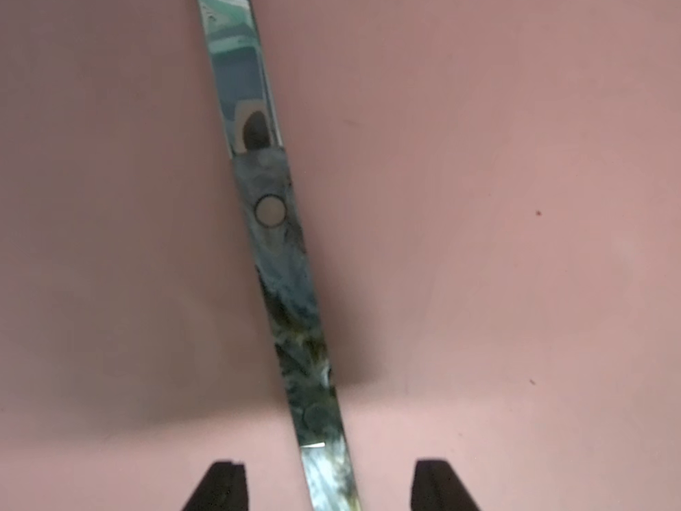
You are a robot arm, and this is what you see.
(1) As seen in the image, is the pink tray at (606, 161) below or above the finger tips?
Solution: Above
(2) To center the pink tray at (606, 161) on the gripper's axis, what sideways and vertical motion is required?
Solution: Right 70 mm / up 47 mm
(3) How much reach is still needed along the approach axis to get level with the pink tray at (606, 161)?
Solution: 48 mm
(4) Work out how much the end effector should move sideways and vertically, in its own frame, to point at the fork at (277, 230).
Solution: Left 13 mm / up 37 mm
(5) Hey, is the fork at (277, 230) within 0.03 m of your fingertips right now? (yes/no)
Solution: No
